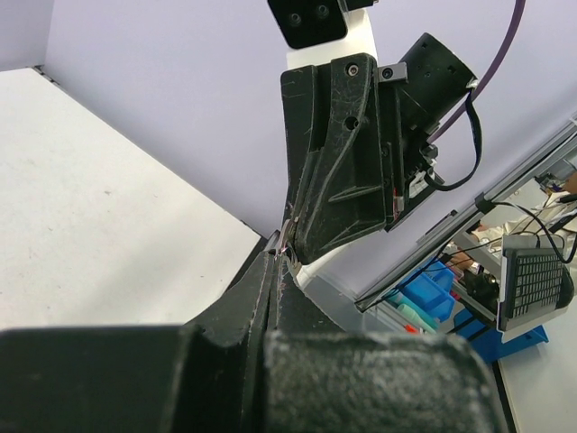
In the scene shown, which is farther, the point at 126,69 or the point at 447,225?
the point at 126,69

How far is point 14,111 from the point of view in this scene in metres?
0.729

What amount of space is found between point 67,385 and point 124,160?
86.4 centimetres

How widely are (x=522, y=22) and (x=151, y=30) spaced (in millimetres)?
729

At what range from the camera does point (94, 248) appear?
0.624 metres

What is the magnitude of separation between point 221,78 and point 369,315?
690 millimetres

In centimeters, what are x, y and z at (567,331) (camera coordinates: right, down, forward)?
(186.9, 73.8, 233.0)

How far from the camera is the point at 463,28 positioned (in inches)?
24.04

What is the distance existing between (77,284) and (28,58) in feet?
2.156

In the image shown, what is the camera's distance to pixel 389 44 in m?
0.657

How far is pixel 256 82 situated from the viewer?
0.769 metres

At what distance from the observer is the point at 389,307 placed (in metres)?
1.011

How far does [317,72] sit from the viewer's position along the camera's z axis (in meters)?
0.212

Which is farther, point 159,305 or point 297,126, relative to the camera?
point 159,305

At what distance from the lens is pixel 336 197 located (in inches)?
7.36

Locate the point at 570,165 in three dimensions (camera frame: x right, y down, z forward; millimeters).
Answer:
(513, -99, 633)

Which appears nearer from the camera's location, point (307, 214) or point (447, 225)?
point (307, 214)
